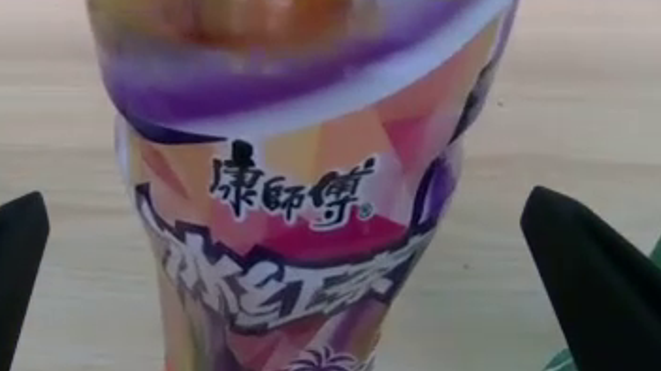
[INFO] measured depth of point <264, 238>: 9 cm.
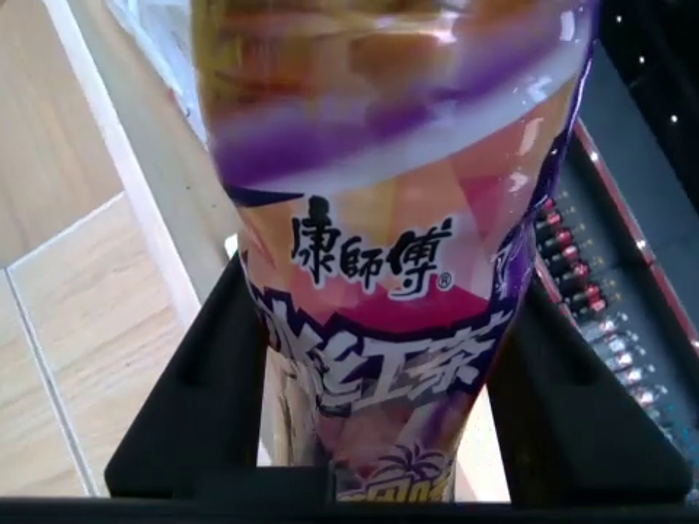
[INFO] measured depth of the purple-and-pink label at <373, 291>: 7 cm.
